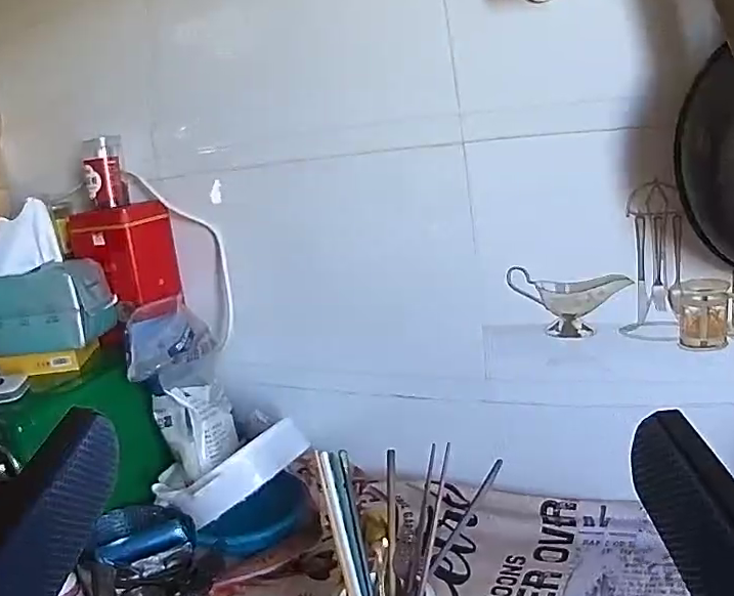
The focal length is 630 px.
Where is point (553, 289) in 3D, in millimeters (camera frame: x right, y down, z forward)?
(198, -7, 653)

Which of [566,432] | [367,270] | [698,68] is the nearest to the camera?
[698,68]

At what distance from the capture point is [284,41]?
70.3 centimetres

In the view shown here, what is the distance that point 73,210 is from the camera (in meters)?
0.94

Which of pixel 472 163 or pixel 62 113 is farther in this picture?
pixel 62 113

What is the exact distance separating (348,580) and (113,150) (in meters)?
0.64

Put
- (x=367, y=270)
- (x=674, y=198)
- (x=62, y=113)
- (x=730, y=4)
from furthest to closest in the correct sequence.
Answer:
1. (x=62, y=113)
2. (x=367, y=270)
3. (x=674, y=198)
4. (x=730, y=4)

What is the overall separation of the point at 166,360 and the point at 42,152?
0.50 meters

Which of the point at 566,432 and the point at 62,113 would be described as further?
the point at 62,113

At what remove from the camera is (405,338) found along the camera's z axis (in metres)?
0.75

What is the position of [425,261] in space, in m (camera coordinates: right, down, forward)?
(0.066, -0.041, 0.710)

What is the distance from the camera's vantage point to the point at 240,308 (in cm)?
84.8

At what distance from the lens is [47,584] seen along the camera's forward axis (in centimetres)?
8.6

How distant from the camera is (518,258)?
660 mm

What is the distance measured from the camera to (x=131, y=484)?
2.460ft

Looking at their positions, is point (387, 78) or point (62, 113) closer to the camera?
point (387, 78)

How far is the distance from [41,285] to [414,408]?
49.0 centimetres

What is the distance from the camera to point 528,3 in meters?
0.57

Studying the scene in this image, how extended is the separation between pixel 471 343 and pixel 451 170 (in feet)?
0.65

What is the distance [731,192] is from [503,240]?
253 millimetres

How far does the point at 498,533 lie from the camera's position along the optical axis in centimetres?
73.9

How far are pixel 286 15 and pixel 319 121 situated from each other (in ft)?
0.45

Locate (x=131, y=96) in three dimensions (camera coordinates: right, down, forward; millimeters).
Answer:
(-340, -284, 830)
